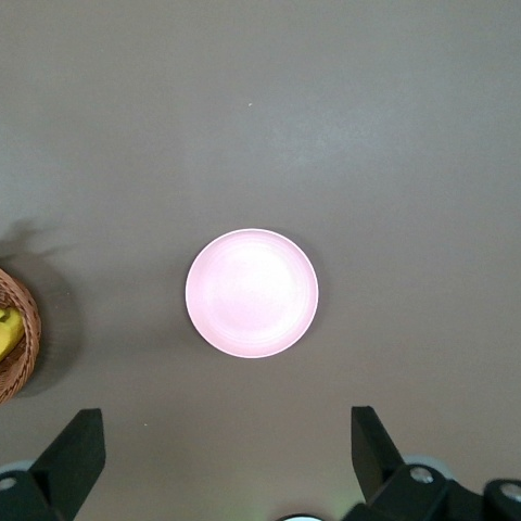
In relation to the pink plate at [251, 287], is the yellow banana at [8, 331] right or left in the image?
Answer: Left
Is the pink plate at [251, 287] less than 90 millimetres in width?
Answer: No
